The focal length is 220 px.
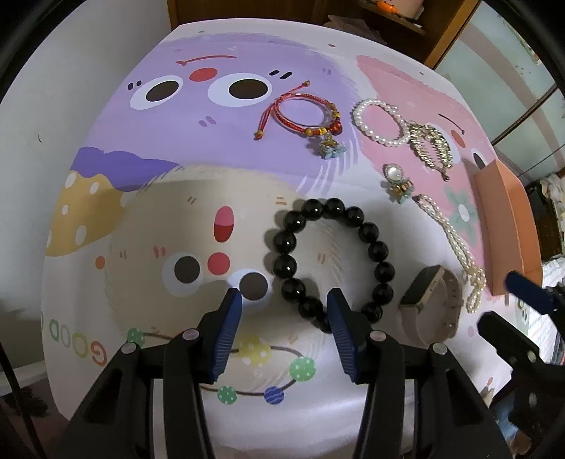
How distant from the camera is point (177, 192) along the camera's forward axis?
145mm

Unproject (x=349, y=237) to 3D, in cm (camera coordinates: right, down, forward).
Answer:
(4.9, -0.2, 15.2)

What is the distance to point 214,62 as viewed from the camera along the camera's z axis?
0.20 metres

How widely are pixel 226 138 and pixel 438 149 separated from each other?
0.24 metres

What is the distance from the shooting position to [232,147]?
161 mm

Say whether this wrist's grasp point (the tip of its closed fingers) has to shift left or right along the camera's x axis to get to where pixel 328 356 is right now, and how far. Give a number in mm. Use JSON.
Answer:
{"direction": "right", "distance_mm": 31}

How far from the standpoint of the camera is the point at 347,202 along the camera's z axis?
0.16 meters

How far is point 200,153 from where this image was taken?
0.513 feet

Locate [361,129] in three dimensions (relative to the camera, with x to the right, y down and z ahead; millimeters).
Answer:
(79, -109, 184)

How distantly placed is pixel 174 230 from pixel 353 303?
134 millimetres

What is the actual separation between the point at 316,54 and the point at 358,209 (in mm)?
259

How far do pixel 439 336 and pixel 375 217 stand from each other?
0.12 metres

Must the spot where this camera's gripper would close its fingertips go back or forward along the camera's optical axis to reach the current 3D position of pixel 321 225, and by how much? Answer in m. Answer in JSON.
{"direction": "forward", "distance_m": 0.022}

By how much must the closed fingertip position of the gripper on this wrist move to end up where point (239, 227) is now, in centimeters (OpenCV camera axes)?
(-2.8, -4.3, 1.4)

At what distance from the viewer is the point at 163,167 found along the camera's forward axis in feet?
0.49

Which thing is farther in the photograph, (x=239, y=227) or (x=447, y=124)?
(x=447, y=124)

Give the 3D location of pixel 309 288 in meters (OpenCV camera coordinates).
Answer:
(0.018, 0.032, 0.139)

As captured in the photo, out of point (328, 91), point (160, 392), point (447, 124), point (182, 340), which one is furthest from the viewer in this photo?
point (447, 124)

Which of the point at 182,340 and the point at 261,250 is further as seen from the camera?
the point at 261,250

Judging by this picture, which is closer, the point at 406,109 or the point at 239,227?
the point at 239,227

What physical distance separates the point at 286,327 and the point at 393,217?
121mm

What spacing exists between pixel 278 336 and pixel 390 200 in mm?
139

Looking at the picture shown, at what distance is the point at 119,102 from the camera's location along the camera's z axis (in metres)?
0.17

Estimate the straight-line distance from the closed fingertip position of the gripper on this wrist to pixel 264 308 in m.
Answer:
0.01

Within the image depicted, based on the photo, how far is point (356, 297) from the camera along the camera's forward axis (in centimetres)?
14.1

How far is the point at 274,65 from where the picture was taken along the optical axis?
0.668 feet

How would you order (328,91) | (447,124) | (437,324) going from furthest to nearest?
(447,124)
(328,91)
(437,324)
